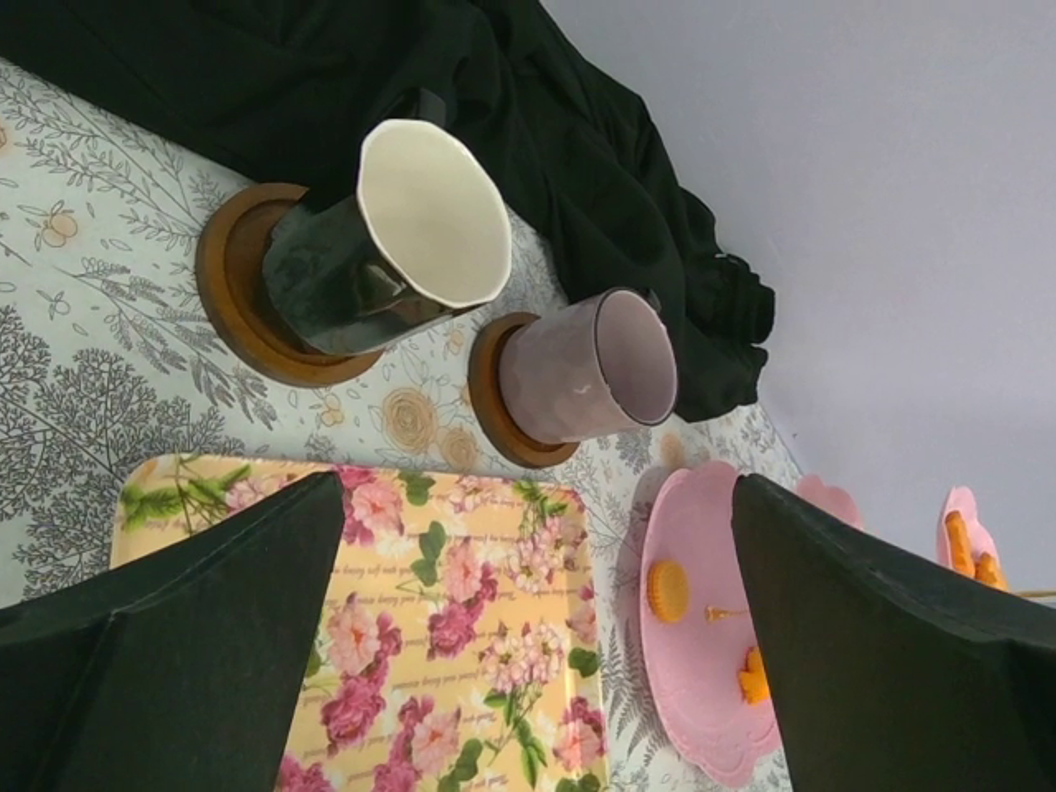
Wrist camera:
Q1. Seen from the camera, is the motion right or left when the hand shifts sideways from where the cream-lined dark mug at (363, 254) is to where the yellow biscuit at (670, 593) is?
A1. right

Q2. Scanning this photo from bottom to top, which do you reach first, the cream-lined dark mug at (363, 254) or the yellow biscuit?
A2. the yellow biscuit

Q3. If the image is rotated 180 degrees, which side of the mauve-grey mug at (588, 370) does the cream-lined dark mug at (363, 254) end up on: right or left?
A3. right

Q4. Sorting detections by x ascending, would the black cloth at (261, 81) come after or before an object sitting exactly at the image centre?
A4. before

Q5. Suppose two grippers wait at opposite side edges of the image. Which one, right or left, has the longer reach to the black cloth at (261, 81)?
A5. right

